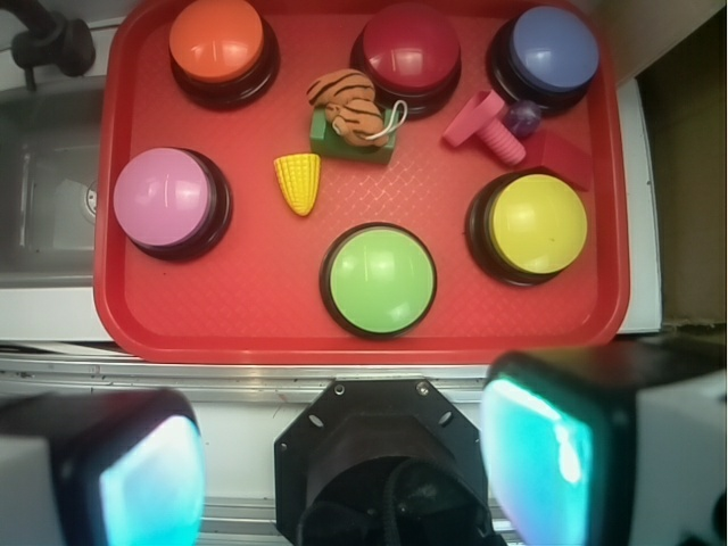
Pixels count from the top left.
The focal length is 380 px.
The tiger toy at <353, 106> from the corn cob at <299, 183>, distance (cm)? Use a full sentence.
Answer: In the real scene, the tiger toy at <353, 106> and the corn cob at <299, 183> are separated by 6.3 cm, point to point.
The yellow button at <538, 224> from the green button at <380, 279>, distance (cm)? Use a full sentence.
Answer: In the real scene, the yellow button at <538, 224> and the green button at <380, 279> are separated by 11.6 cm, point to point.
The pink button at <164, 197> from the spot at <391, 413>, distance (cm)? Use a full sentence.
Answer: In the real scene, the pink button at <164, 197> and the spot at <391, 413> are separated by 21.8 cm, point to point.
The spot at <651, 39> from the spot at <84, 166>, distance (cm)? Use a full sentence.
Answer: In the real scene, the spot at <651, 39> and the spot at <84, 166> are separated by 45.9 cm, point to point.
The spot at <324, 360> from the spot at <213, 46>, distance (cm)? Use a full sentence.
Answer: In the real scene, the spot at <324, 360> and the spot at <213, 46> are separated by 24.0 cm, point to point.
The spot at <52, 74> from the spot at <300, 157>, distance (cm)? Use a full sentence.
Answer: In the real scene, the spot at <52, 74> and the spot at <300, 157> are separated by 24.7 cm, point to point.
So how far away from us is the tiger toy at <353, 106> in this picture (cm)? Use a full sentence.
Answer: The picture puts the tiger toy at <353, 106> at a depth of 24.4 cm.
